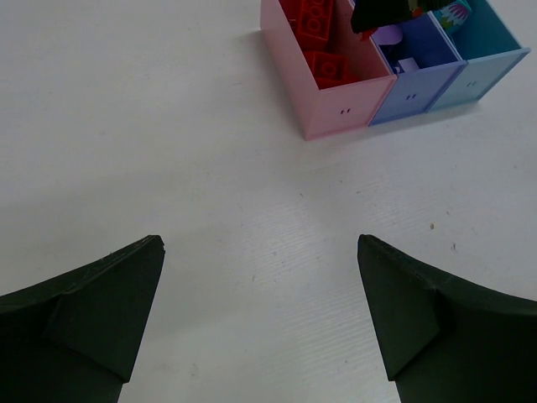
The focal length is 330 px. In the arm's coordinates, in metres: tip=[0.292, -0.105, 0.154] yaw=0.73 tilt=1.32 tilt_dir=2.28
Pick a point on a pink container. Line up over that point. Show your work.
Pink container: pixel (331, 111)
Where the gripper would land: (251, 295)
Error right in the picture ≈ 0.070 m
Error up in the picture ≈ 0.161 m
Picture right, in the arm's axes = (cos(yaw), sin(yaw)) = (cos(0.73), sin(0.73)) = (0.745, 0.667)
Picture up, in the arm's axes = (-sin(yaw), cos(yaw)) = (-0.667, 0.745)
Move = error right × picture right + error up × picture up = 0.070 × (0.745, 0.667) + 0.161 × (-0.667, 0.745) = (-0.055, 0.167) m
Goal = tip + move = (0.292, -0.105) + (-0.055, 0.167) = (0.237, 0.062) m
Length of the move = √((-0.055)² + 0.167²) = 0.176 m
Lined up to begin with (within 0.02 m)? 0.176 ≥ 0.02, so no
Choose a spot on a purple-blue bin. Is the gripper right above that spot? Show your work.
Purple-blue bin: pixel (416, 90)
Where the gripper would land: (251, 295)
Error right in the picture ≈ 0.157 m
Error up in the picture ≈ 0.189 m
Picture right, in the arm's axes = (cos(yaw), sin(yaw)) = (cos(0.73), sin(0.73)) = (0.745, 0.667)
Picture up, in the arm's axes = (-sin(yaw), cos(yaw)) = (-0.667, 0.745)
Move = error right × picture right + error up × picture up = 0.157 × (0.745, 0.667) + 0.189 × (-0.667, 0.745) = (-0.009, 0.246) m
Goal = tip + move = (0.292, -0.105) + (-0.009, 0.246) = (0.283, 0.141) m
Length of the move = √((-0.009)² + 0.246²) = 0.246 m
Lined up (within 0.02 m)? 0.246 ≥ 0.02, so no
